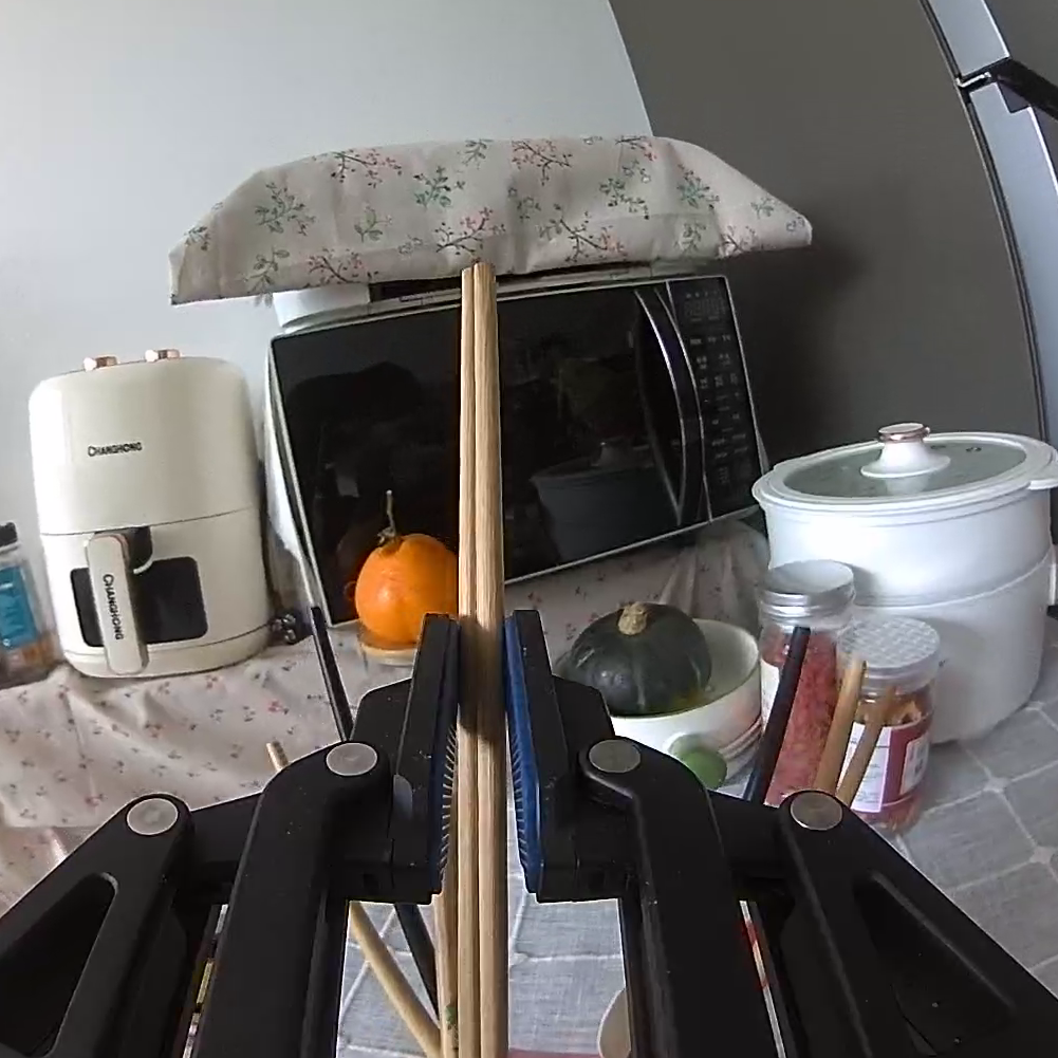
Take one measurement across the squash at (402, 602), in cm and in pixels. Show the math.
Actual size ≈ 7.8 cm
Edges: (386, 648), (428, 535)
Apparent size = √((428 - 386)² + (648 - 535)²) = 121 px
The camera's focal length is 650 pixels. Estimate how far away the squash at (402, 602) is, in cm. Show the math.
Depth = focal length · actual size / apparent size = 650 · 7.8 / 121 = 41.9 cm
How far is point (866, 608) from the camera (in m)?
0.324
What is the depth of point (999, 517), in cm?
28.4
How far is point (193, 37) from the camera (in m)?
0.747
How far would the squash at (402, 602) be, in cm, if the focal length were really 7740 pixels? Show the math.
Depth = focal length · actual size / apparent size = 7740 · 7.8 / 121 = 498.9 cm
